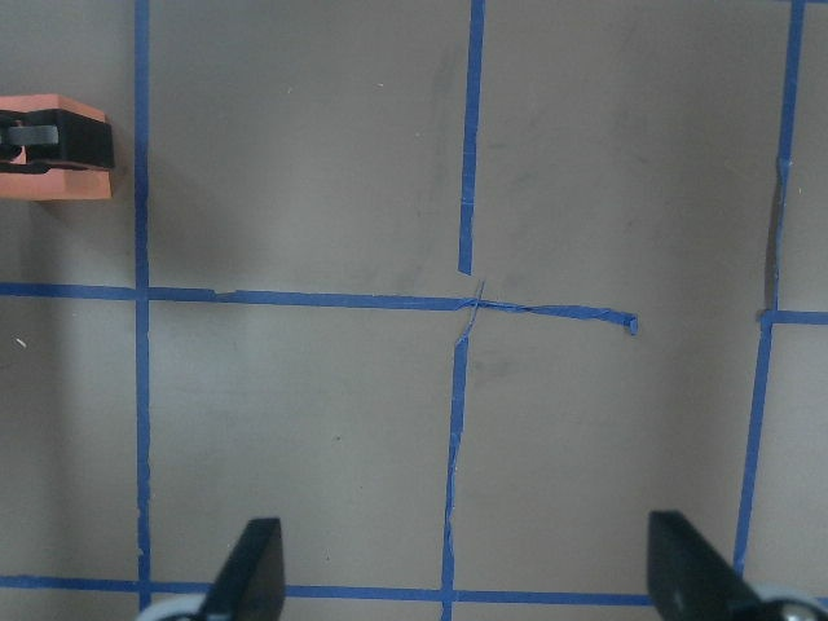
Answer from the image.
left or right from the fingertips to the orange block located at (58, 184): Left
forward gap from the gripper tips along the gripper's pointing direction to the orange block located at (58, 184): 23.3 cm
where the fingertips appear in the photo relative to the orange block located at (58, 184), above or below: Below
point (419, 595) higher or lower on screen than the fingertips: Lower
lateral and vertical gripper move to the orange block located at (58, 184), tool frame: Left 24.3 cm, then up 11.6 cm
